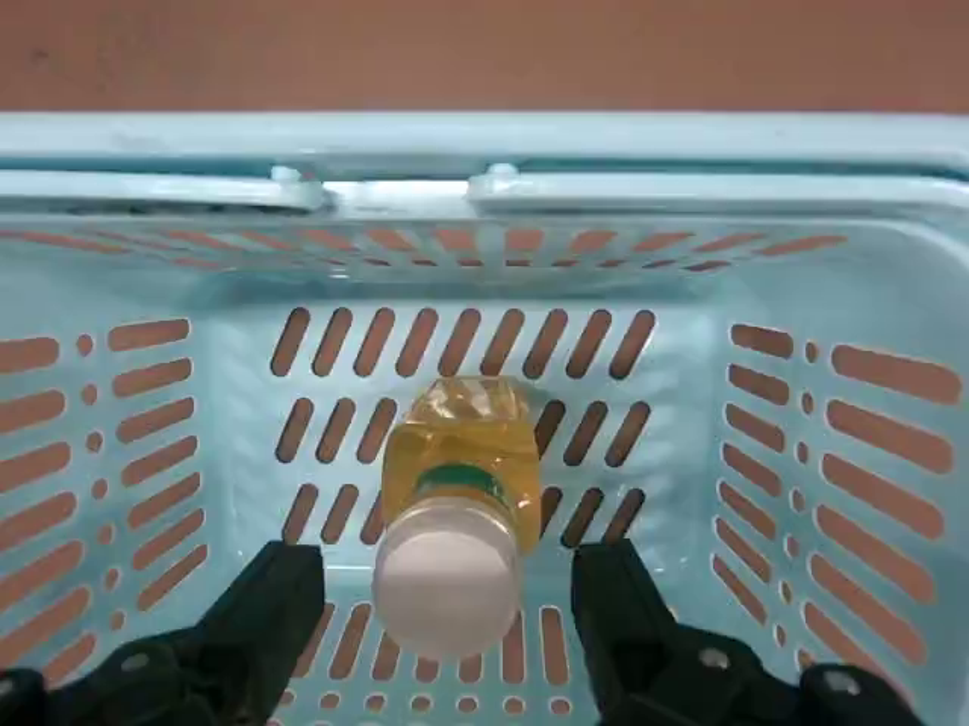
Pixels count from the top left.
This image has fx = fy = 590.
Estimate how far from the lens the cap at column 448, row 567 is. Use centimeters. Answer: Roughly 15.0 centimeters.
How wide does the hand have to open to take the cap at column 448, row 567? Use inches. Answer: Looks like 1.5 inches.
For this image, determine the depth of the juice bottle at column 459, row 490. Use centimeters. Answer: Somewhere near 17.3 centimeters.
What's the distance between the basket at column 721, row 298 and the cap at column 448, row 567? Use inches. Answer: Around 7.7 inches.
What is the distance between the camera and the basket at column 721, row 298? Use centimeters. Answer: It's about 27.9 centimeters away.
